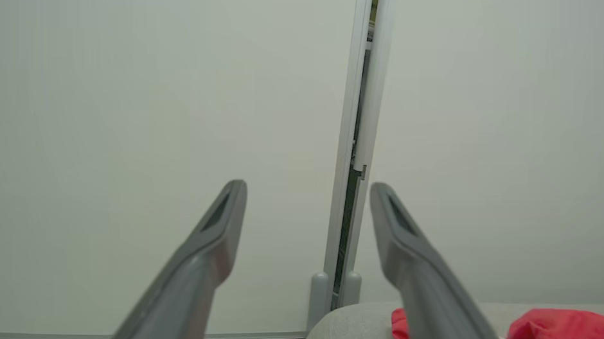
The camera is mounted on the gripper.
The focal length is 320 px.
Find the distance between point column 388, row 56 and the camera.
=> about 624 millimeters
Check the photo: how much farther is point column 575, row 74 than point column 16, row 149?
=> about 94 millimeters
Range to point column 15, row 139?
=> about 578 millimeters
